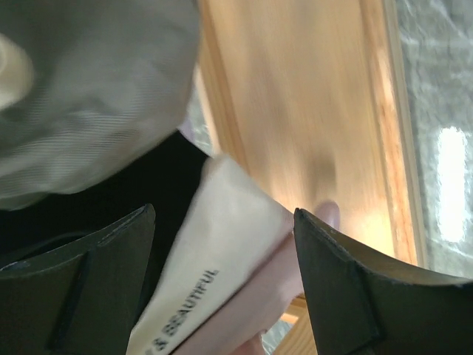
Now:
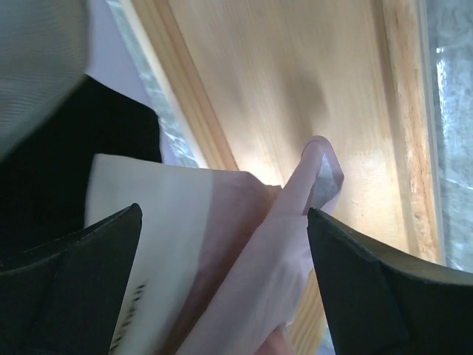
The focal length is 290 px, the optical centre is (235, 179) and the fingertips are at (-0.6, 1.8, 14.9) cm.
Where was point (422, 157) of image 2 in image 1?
[404, 210]
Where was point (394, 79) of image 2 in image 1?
[383, 152]
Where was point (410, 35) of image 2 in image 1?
[393, 122]
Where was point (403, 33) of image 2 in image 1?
[388, 121]
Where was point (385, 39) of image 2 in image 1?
[377, 124]
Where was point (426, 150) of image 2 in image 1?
[406, 205]
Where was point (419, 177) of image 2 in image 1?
[402, 228]
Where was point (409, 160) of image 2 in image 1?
[394, 213]
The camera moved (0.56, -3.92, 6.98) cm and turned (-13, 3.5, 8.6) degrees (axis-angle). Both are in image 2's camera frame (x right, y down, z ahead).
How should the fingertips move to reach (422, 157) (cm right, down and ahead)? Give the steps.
Same point in image 1: (404, 210)
Lens distortion: small
Corrected for the turn = (404, 210) rotated by (13, -3.5, -8.6) degrees = (381, 120)
Parallax in x = 381 − 422 = -41 px
Pixels from centre = 381 − 235 = 146 px
Depth = (focal length × move right − pixels from centre × move ahead) / parallax = (290 × 0.56 − 146 × 6.98) / (-41) = (162.4 − 1019.08) / (-41) = -856.68 / (-41) = 20.9 cm
Right of the camera = (x − centre x) × depth / focal length = (422 − 235) × 20.9 / 290 = 13.5 cm
Down from the camera = (y − centre y) × depth / focal length = (157 − 179) × 20.9 / 290 = -1.6 cm
From the fingertips = (right, down, depth) − fingertips = (13.5, -1.6, 20.9) − (-0.6, 1.8, 14.9) = (14.1, -3.4, 6.0) cm
Between the fingers? no
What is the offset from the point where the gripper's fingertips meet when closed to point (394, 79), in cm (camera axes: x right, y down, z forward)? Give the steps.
Same point in image 1: (383, 152)
Lens distortion: small
Corrected for the turn = (383, 152) rotated by (13, -3.5, -8.6) degrees = (358, 63)
Parallax in x = 358 − 394 = -36 px
Pixels from centre = 358 − 235 = 123 px
Depth = (focal length × move right − pixels from centre × move ahead) / parallax = (290 × 0.56 − 123 × 6.98) / (-36) = (162.4 − 858.54) / (-36) = -696.14 / (-36) = 19.3 cm
Right of the camera ≈ 10.7 cm
Down from the camera ≈ -6.8 cm
From the fingertips = (right, down, depth) − fingertips = (10.7, -6.8, 19.3) − (-0.6, 1.8, 14.9) = (11.3, -8.6, 4.4) cm
Between the fingers? no
